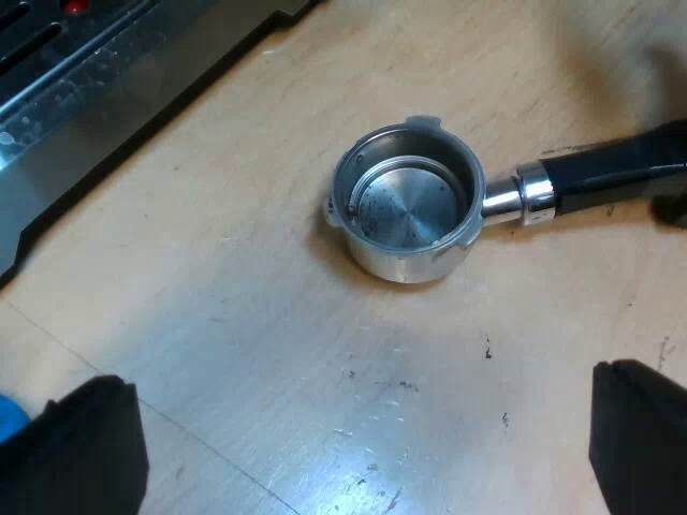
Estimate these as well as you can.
Q1. Find out if the holder located at (408,205) is farther than 50 centimetres from the camera
(Y/N)
A1. N

Q2. What is the depth value of the espresso machine located at (97,75) (centimetres)? No need to be exact. Reply in plain English.
A2. The distance between the lens and the espresso machine located at (97,75) is 24 centimetres.

Q3. How far away from the viewer does the spot at (279,98) sit (centimetres)? No need to be exact. Reply in plain English.
A3. Along the camera's viewing axis, the spot at (279,98) is 31 centimetres out.

Q4. how far is the holder located at (408,205) from the wooden table located at (247,322) in real life
(in centimetres) No need to be exact. Reply in plain English.
A4. The real-world distance between the wooden table located at (247,322) and the holder located at (408,205) is approximately 8 centimetres.

Q5. What depth does the camera see the wooden table located at (247,322) at (centimetres)? No need to be exact. Reply in plain English.
A5. Measured from the camera, the wooden table located at (247,322) is 26 centimetres away.

Q6. From where the camera is, is the spot at (643,332) the more distant one compared to the spot at (412,255)? (Y/N)
A6. Y

Q7. Report the depth value at the spot at (210,354). (in centimetres) No need to be exact. Reply in plain English.
A7. The range from the camera to the spot at (210,354) is 25 centimetres.

